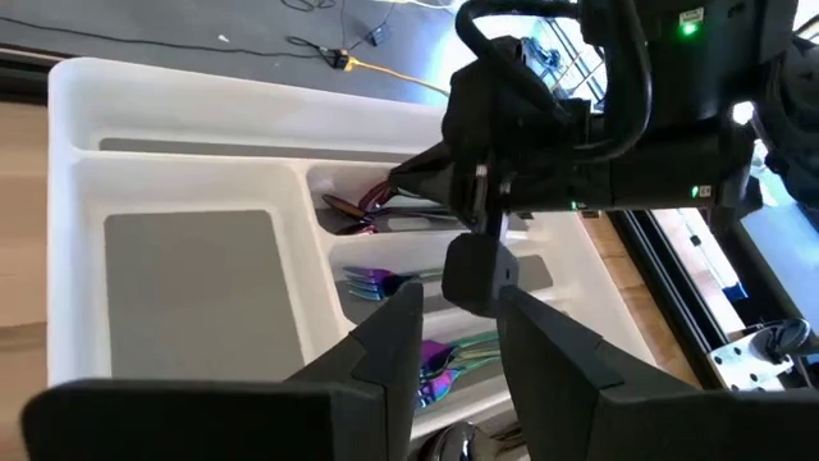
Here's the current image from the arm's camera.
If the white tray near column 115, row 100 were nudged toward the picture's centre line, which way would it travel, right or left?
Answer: Right
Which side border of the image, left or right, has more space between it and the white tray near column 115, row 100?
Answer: Right
